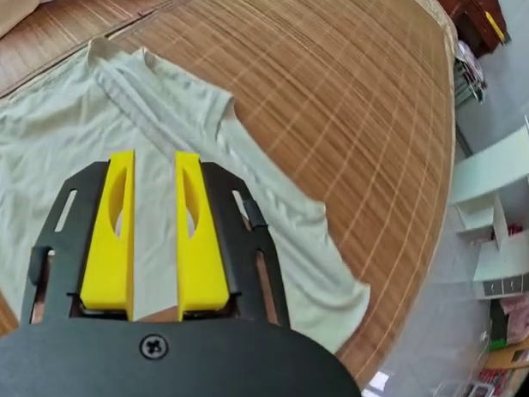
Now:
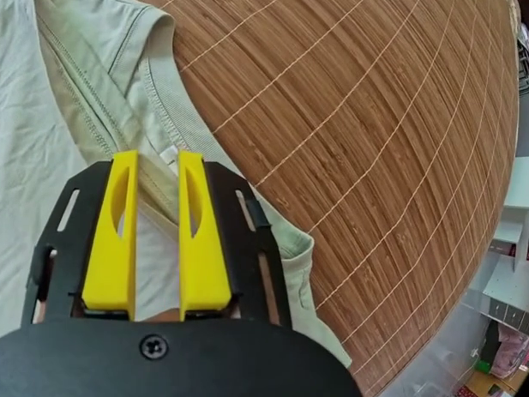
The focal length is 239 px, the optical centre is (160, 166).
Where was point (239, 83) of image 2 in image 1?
[271, 132]
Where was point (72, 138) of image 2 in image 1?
hidden
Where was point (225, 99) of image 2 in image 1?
[266, 140]
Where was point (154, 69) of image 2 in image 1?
[229, 125]
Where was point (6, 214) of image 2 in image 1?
[139, 217]
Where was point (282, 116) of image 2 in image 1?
[294, 147]
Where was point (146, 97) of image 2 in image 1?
[228, 140]
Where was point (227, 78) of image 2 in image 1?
[265, 130]
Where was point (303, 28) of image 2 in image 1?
[296, 100]
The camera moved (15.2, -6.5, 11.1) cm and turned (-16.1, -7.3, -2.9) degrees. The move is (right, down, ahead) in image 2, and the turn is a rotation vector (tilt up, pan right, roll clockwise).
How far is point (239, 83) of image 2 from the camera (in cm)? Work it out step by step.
In image 1: (271, 132)
Lens distortion: too large to triangulate
Depth ≈ 18.0 cm
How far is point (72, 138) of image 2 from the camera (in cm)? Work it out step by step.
In image 1: hidden, so can't triangulate
Depth ≈ 18.7 cm
